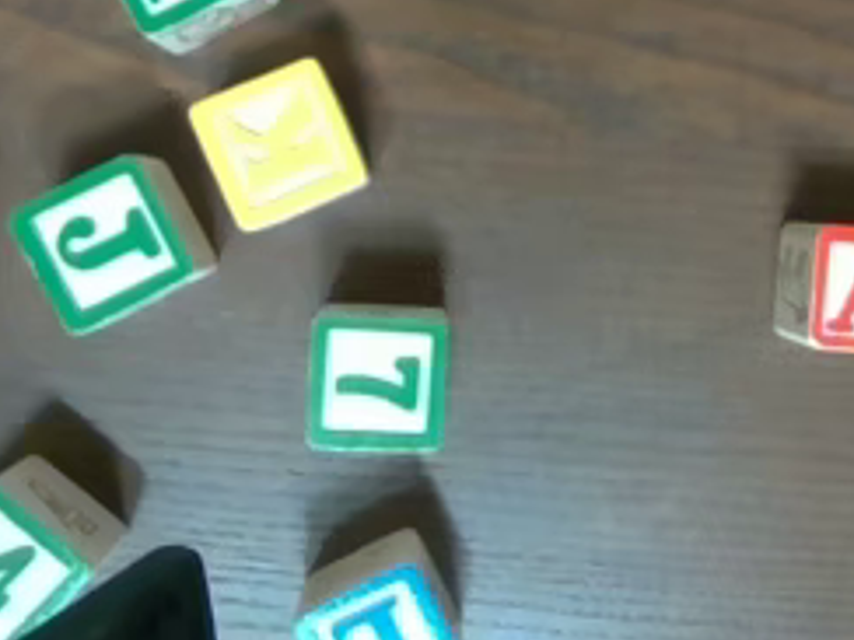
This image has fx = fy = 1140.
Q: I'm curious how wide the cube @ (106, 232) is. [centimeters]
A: 3.3
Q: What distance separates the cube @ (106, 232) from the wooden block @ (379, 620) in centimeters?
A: 10.4
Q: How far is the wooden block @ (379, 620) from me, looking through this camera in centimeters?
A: 25.1
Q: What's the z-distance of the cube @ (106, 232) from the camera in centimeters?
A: 24.2
